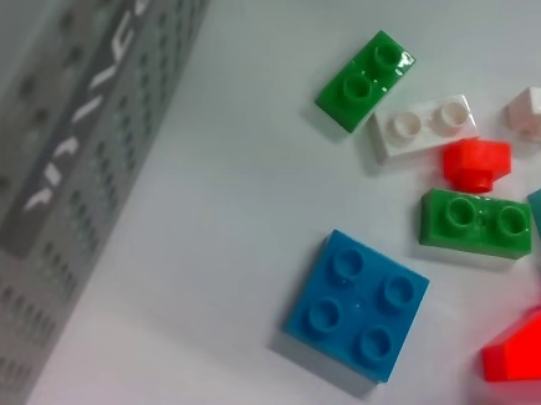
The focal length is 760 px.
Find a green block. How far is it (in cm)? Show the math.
Location: (366, 81)
Edge pixels: (331, 118), (398, 44)
Span in pixels = √((398 − 331)² + (118 − 44)²) = 100 px
Actual span ≈ 3.2 cm
Depth = focal length × actual span ÷ span in pixels = 760 × 3.2 ÷ 100 = 24.3 cm
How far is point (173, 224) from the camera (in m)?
0.219
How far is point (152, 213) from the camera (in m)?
0.220
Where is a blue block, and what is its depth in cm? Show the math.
Location: (356, 321)
Edge pixels: (331, 359), (384, 254)
Span in pixels = √((384 − 331)² + (359 − 254)²) = 118 px
Actual span ≈ 3.2 cm
Depth = focal length × actual span ÷ span in pixels = 760 × 3.2 ÷ 118 = 20.6 cm
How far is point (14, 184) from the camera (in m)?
0.103
